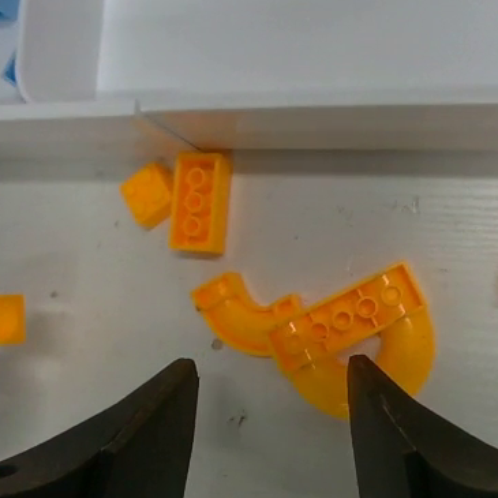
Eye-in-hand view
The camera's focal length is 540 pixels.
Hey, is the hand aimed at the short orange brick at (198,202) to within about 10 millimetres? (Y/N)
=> N
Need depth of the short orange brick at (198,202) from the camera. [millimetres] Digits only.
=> 180
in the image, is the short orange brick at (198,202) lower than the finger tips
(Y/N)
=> N
